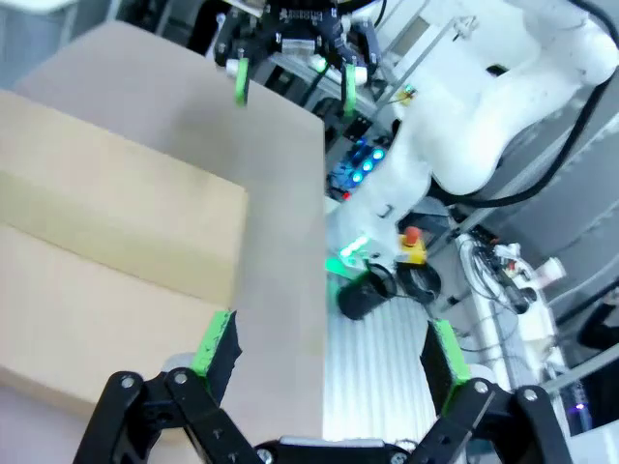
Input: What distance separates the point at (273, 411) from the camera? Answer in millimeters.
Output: About 351 mm
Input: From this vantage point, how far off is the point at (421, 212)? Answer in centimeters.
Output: About 180.0 cm
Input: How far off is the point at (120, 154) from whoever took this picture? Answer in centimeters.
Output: About 30.3 cm
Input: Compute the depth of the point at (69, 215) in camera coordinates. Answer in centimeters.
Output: About 23.8 cm
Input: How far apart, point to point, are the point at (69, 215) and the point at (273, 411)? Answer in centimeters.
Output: About 28.4 cm
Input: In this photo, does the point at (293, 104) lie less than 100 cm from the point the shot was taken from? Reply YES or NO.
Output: YES
